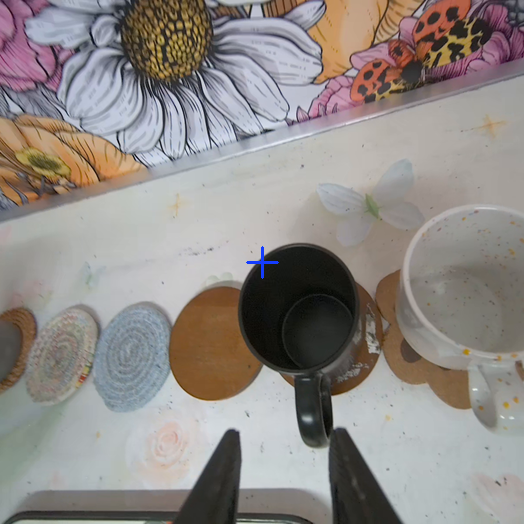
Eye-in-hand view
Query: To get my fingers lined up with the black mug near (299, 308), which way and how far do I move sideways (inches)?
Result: Right: 0.7 inches.
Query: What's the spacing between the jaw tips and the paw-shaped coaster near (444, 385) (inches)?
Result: Approx. 7.9 inches.
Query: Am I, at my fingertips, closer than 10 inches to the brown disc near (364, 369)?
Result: Yes.
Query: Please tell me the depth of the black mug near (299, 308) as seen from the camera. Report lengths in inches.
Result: Approx. 11.0 inches.
